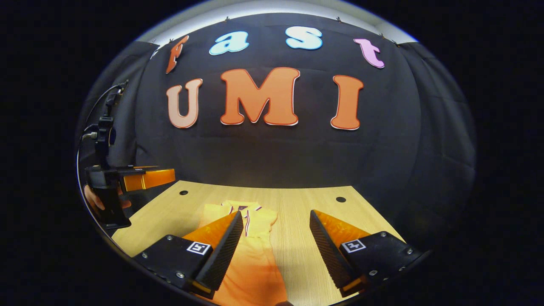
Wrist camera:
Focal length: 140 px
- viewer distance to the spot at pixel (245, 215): 460mm.
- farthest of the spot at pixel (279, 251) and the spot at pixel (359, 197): The spot at pixel (359, 197).
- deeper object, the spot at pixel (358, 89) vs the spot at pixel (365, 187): The spot at pixel (365, 187).
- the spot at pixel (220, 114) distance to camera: 581mm.
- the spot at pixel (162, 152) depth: 626mm.
